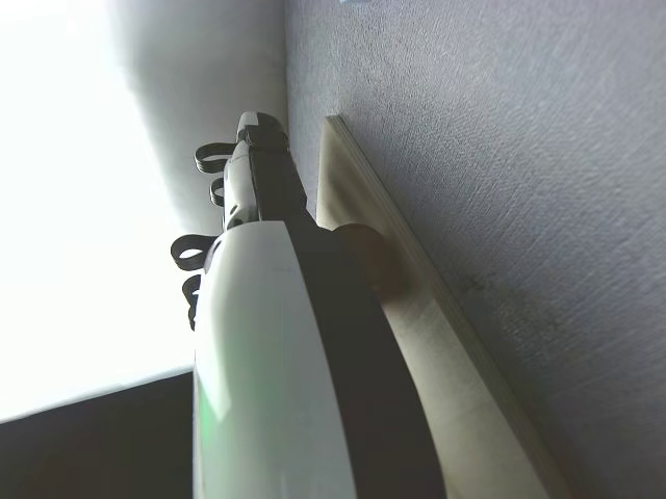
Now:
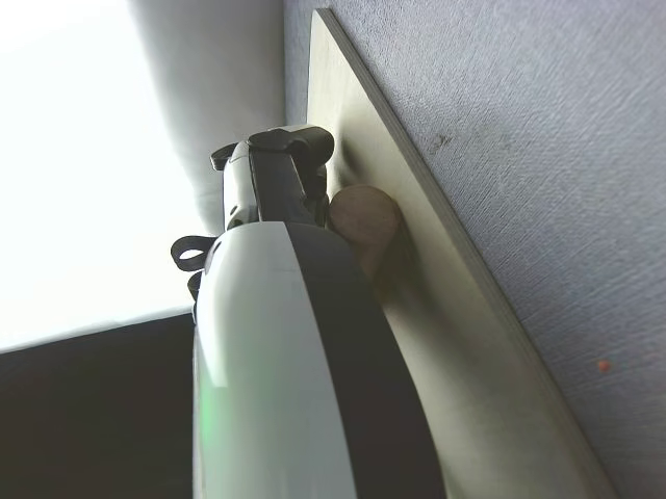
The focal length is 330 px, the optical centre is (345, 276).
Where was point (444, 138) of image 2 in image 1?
[476, 284]
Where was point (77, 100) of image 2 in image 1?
[82, 188]
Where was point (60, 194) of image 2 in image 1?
[66, 273]
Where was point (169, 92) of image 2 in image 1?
[174, 174]
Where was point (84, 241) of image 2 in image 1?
[90, 313]
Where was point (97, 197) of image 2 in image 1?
[102, 272]
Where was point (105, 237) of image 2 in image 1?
[111, 308]
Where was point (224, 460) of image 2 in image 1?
on the gripper
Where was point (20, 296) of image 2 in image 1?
[24, 368]
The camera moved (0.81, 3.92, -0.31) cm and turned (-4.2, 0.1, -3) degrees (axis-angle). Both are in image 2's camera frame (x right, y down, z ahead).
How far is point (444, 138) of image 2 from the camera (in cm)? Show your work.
Same point in image 1: (476, 284)
Lens distortion: small
Without the rotation = (476, 284) rotated by (4.2, -0.1, 3) degrees = (475, 267)
Parallax in y = 267 - 138 = 129 px
Pixels from centre = 267 - 276 = -9 px
Depth = (focal length · move down - pixels from centre · move ahead) / parallax = (330 · 3.92 - (-9) · (-0.31)) / 129 = (1293.6 - 2.79) / 129 = 1290.81 / 129 = 10.0 cm
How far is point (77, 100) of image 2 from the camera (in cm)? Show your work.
Same point in image 1: (82, 188)
Lens distortion: too large to triangulate
Estimated depth ≈ 23.7 cm
